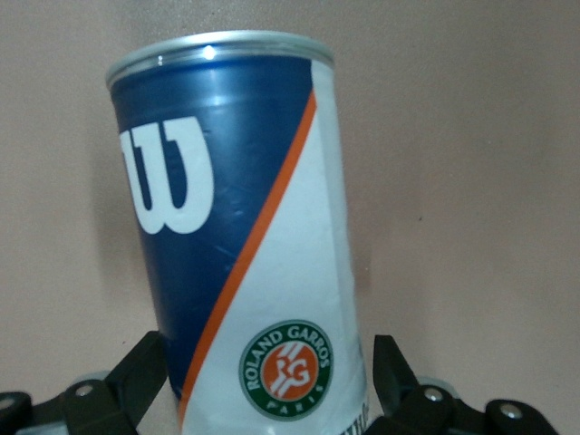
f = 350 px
Q: How far does the camera sit from the can? (Unit: cm) Digits only.
A: 9
Q: In the gripper's frame of reference, is the can up or down from the jaws' axis, and how much? (Unit: cm)
A: up: 10
